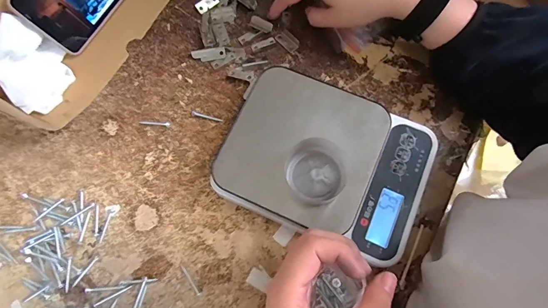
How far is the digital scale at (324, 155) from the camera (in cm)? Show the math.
Edges: (236, 119), (420, 204)
Real size ≈ 19.8 cm
Size in the image = √((420 - 236)² + (204 - 119)²) = 203 px
Focal length ≈ 330 px
Depth = focal length × real size / size in the image = 330 × 19.8 / 203 = 32.2 cm
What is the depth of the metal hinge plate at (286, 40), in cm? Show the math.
Edges: (278, 33), (297, 49)
Real size ≈ 2.8 cm
Size in the image = √((297 - 278)² + (49 - 33)²) = 25 px
Depth = focal length × real size / size in the image = 330 × 2.8 / 25 = 37.0 cm
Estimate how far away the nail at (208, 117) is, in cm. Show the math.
Edges: (191, 112), (221, 122)
Real size ≈ 3.5 cm
Size in the image = √((221 - 191)² + (122 - 112)²) = 32 px
Depth = focal length × real size / size in the image = 330 × 3.5 / 32 = 36.1 cm
